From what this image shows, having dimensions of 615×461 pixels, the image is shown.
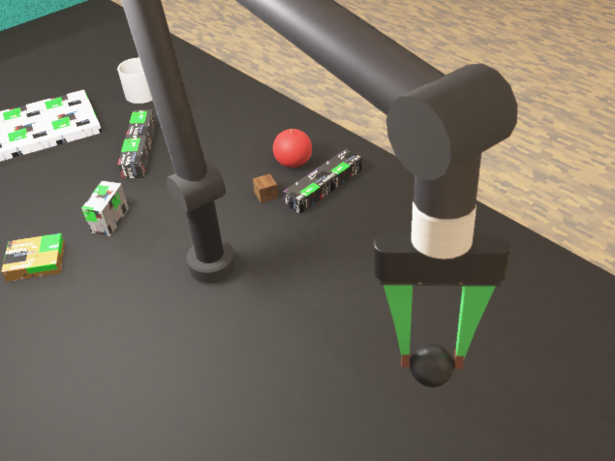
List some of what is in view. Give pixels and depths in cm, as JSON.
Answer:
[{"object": "ball", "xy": [431, 364], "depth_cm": 57.0}, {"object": "box", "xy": [106, 208], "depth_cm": 110.2}]

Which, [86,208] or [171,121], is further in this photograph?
[86,208]

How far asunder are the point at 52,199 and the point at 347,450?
0.78 metres

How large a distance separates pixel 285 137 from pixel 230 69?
0.45m

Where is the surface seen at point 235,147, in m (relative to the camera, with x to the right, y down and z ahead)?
(-0.157, -0.182, 1.322)

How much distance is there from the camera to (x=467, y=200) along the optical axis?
450 millimetres

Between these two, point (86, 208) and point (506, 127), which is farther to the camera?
point (86, 208)

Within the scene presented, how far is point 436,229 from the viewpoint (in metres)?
0.46

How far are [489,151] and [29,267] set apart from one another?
6.443 feet

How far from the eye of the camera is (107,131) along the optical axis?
1382mm

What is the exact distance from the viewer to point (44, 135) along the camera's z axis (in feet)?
4.39

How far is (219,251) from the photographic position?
102.3cm

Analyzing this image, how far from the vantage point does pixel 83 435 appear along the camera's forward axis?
84.6 cm

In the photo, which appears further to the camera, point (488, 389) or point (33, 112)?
point (33, 112)

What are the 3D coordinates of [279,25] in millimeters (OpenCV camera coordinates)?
(-24, -173, 509)

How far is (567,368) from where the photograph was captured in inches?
35.45

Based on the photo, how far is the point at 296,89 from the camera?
290.8cm

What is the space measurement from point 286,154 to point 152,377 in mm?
522
